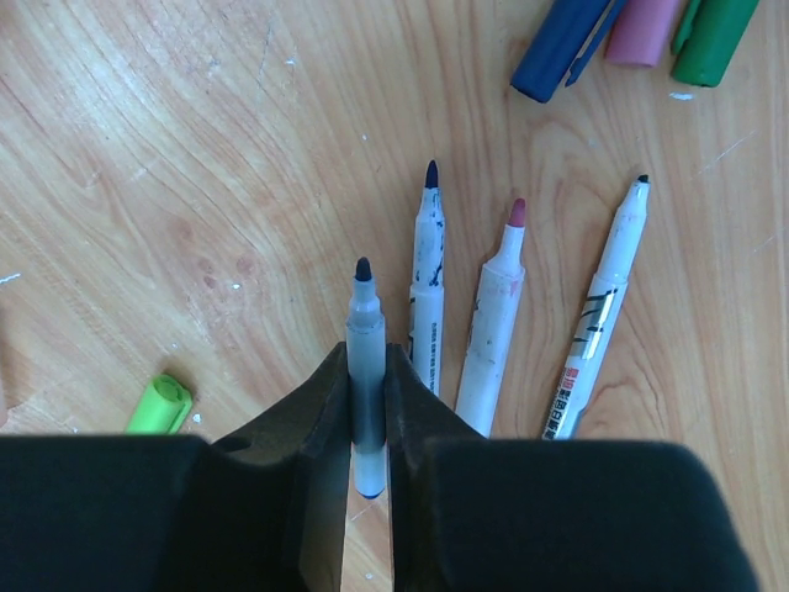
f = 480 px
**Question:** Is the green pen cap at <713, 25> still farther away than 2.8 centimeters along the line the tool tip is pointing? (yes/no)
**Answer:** Yes.

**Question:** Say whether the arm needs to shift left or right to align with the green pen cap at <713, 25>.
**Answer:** right

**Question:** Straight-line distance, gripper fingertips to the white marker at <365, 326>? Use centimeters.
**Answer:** 4.5

